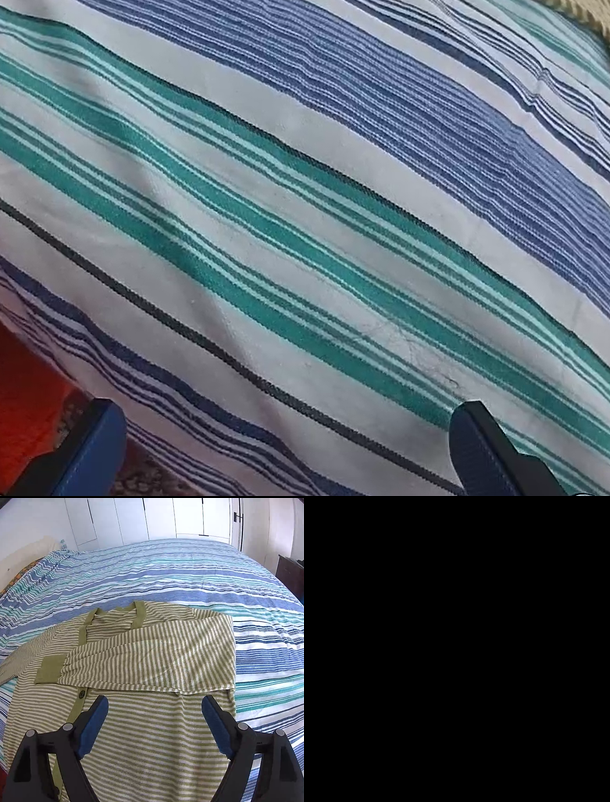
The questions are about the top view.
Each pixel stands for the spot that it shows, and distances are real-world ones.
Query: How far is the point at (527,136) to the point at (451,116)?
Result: 3.5 centimeters.
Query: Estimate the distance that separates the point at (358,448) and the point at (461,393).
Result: 3.1 centimeters.
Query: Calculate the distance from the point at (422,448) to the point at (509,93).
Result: 13.5 centimeters.
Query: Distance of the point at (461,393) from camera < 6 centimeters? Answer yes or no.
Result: No.
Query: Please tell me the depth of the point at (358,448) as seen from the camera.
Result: 11.4 centimeters.
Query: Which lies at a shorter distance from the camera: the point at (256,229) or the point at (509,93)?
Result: The point at (256,229).
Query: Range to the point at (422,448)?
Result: 11.5 centimeters.
